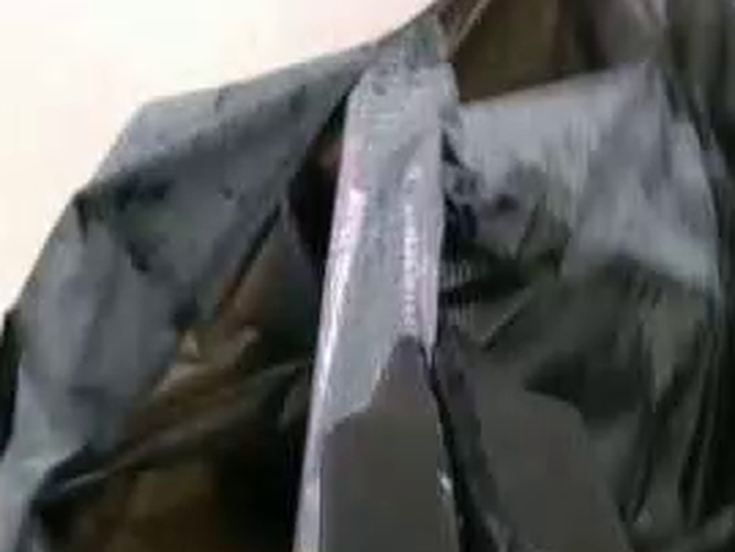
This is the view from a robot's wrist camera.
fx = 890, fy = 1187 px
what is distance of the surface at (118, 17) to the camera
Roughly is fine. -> 0.54 m
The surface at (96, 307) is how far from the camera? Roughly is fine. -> 0.25 m
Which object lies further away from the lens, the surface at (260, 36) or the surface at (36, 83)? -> the surface at (36, 83)
